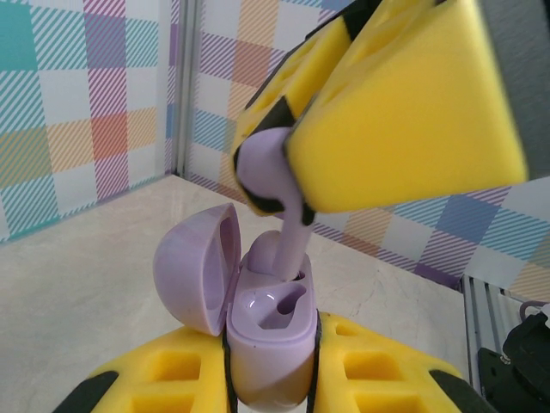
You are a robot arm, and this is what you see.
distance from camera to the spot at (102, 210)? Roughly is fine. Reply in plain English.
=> 26 inches.
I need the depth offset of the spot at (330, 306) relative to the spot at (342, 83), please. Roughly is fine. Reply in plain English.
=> It's 19 inches farther away.
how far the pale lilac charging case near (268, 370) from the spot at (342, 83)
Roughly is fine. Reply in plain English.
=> I get 2 inches.
